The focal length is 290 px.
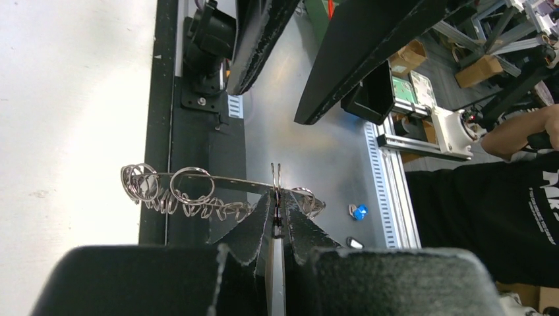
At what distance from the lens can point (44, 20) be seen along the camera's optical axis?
418 millimetres

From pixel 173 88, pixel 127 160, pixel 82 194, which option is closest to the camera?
pixel 82 194

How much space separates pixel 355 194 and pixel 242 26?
1.824 feet

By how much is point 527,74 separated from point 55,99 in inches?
38.26

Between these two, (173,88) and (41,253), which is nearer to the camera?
(41,253)

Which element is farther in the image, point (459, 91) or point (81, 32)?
point (459, 91)

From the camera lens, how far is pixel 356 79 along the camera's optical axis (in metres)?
0.126

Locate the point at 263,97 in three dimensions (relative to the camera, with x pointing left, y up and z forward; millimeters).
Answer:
(40, 129, 586)

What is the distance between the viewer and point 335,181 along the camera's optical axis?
616 millimetres

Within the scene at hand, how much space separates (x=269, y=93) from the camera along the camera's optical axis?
0.600 metres

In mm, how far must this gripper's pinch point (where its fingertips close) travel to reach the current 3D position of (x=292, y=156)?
430

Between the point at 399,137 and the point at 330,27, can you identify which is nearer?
the point at 330,27

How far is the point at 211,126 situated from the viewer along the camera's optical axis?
0.502 m

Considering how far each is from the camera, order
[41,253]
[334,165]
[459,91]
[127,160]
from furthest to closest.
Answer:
[459,91] → [334,165] → [127,160] → [41,253]

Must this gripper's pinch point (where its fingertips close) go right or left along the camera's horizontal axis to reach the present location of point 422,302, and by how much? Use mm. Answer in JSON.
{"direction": "right", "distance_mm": 16}

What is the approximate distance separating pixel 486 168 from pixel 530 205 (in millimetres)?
148

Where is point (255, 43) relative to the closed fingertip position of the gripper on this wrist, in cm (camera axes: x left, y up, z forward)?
(0.9, 6.4, -3.9)

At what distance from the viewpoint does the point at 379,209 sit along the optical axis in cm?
66.1

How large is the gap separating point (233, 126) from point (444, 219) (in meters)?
0.703

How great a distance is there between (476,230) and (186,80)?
0.843 metres

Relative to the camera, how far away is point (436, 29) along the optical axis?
3.073 meters

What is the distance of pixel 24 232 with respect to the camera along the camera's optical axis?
12.99 inches

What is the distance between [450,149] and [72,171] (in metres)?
0.912

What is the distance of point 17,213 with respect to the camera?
0.331m

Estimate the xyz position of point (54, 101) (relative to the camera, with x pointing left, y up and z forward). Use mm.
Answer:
(315, 82, 390)

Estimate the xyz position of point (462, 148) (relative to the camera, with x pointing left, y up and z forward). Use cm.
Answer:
(-54.8, 3.8, 86.6)

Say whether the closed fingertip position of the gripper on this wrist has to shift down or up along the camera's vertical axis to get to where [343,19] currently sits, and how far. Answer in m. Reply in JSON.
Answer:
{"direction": "up", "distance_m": 0.086}
